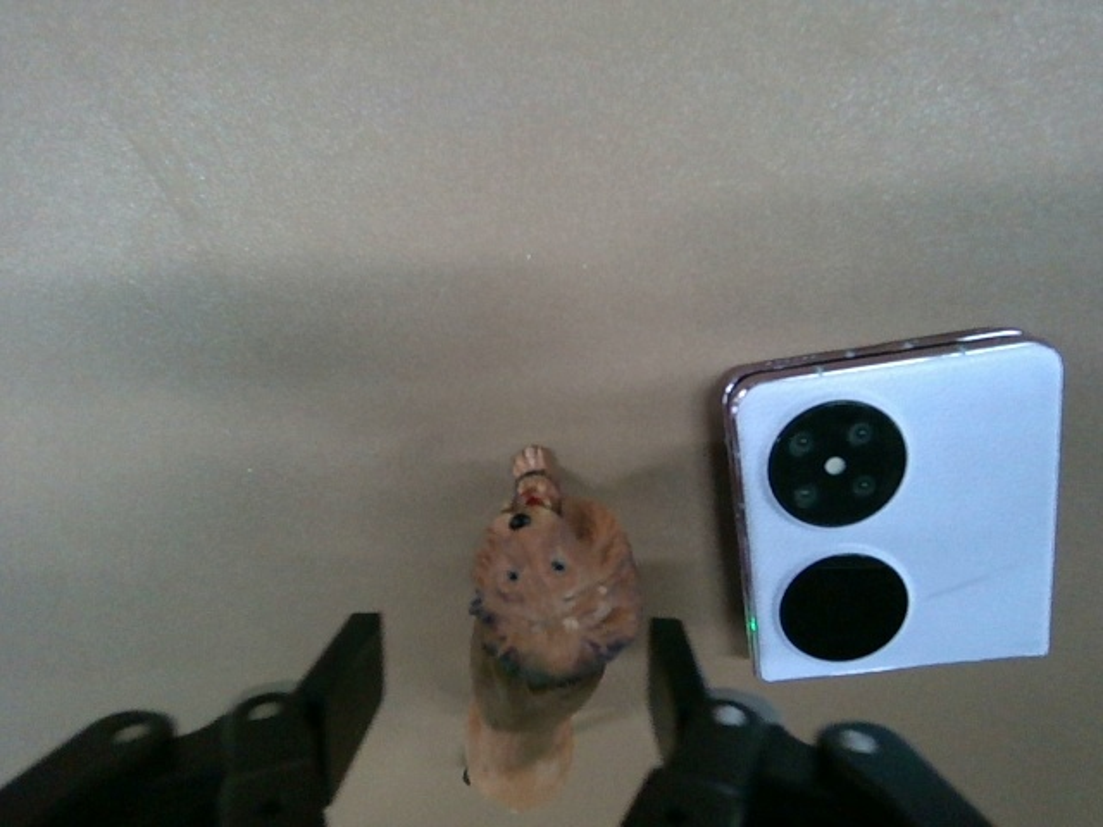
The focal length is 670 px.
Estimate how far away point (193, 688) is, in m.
0.210
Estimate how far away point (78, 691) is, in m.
0.214
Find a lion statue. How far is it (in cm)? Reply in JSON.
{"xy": [548, 646], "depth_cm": 10.7}
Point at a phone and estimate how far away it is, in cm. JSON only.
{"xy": [900, 507], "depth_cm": 15.7}
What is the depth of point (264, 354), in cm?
17.4
